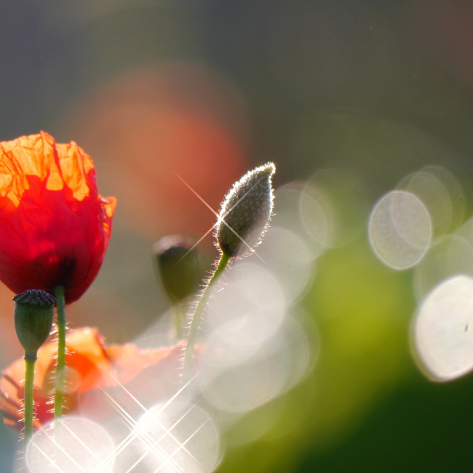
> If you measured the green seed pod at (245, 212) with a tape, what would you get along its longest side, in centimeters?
2.1 cm
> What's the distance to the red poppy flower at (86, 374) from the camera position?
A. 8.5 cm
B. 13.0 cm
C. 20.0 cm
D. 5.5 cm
C. 20.0 cm
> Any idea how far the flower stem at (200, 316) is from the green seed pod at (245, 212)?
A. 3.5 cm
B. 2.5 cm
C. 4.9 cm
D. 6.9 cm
B. 2.5 cm
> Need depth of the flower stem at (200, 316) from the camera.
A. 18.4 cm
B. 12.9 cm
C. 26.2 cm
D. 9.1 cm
A. 18.4 cm
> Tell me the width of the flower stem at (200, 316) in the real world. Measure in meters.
0.002 m
